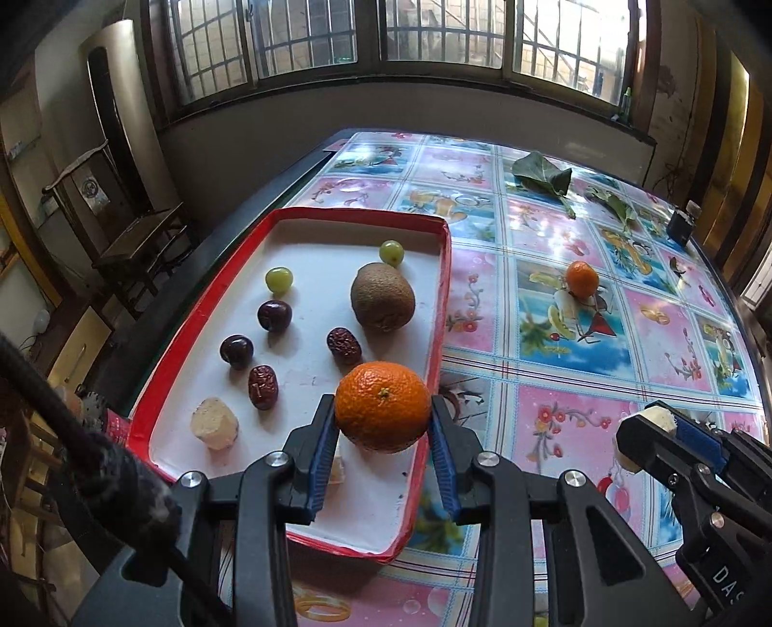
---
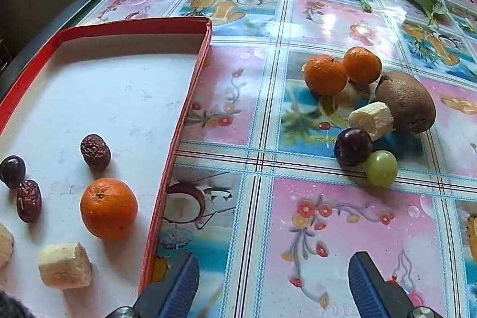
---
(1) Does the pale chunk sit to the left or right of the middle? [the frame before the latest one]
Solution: left
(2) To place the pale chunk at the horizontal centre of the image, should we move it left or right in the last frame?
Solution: left
